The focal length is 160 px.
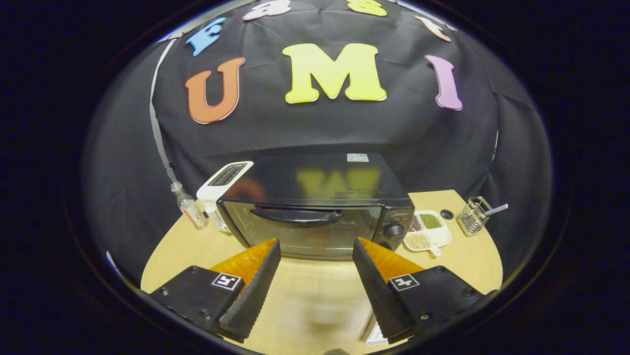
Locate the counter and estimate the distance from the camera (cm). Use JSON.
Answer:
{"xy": [315, 291], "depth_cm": 24.6}

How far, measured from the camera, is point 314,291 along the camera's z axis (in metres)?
0.245

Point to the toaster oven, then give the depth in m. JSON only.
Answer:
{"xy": [315, 197], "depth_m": 0.236}

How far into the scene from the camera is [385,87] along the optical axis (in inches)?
16.99

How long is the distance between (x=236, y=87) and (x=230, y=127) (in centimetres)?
18.7

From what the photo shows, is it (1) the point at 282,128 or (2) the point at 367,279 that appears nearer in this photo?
(2) the point at 367,279

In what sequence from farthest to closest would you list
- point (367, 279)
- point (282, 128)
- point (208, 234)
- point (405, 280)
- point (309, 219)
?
point (282, 128)
point (208, 234)
point (309, 219)
point (367, 279)
point (405, 280)

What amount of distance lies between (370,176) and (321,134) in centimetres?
31.5

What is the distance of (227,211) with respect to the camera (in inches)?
10.09

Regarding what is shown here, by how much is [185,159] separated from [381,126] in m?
0.877

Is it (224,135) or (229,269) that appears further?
(224,135)

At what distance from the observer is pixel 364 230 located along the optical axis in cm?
23.7

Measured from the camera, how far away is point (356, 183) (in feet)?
0.867

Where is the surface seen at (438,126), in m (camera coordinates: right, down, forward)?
(0.477, -0.244, 0.465)

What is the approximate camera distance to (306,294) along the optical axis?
238 mm

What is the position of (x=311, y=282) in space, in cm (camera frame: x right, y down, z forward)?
(-1.7, 24.9, 26.8)

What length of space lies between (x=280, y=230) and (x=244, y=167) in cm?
30.6

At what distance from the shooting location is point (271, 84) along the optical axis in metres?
0.443

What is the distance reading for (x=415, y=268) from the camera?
0.077 meters
